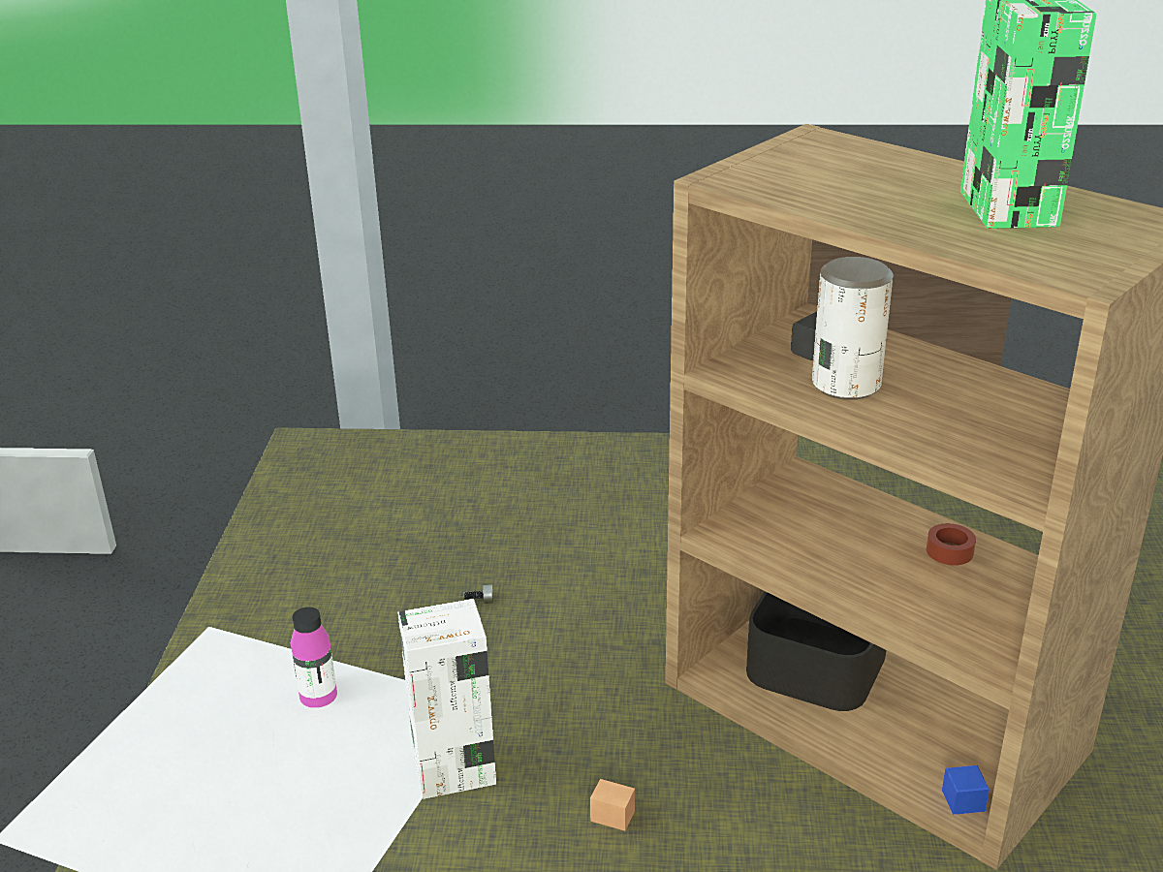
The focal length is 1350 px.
1. Say the depth of the spot at pixel (878, 587).
135 cm
2. depth from camera for the bolt at pixel (484, 594)
167 cm
3. Would you say the can at pixel (851, 327) is behind the spot at pixel (861, 514), depth-wise, from the camera's view?
No
